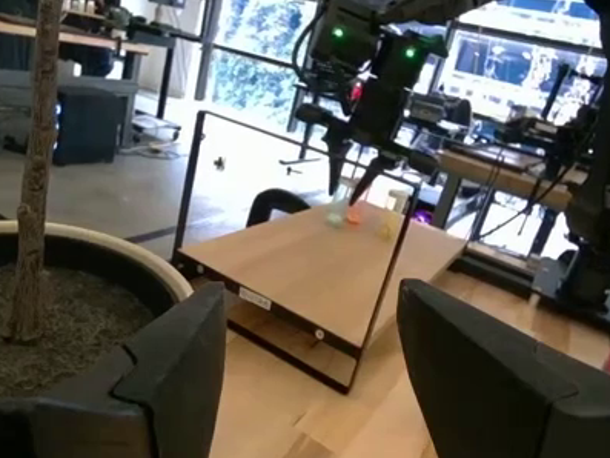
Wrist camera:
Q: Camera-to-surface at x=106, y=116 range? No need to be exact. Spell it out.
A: three thousand two hundred twenty-one millimetres
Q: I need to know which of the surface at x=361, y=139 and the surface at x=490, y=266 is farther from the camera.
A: the surface at x=490, y=266
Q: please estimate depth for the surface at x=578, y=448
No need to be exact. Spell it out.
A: fifty-six millimetres
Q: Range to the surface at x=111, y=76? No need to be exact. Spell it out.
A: three thousand five hundred eight millimetres
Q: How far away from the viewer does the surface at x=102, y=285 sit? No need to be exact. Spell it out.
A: two hundred thirty-seven millimetres
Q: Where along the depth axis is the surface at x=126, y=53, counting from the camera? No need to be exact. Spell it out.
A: three thousand four hundred thirty-five millimetres
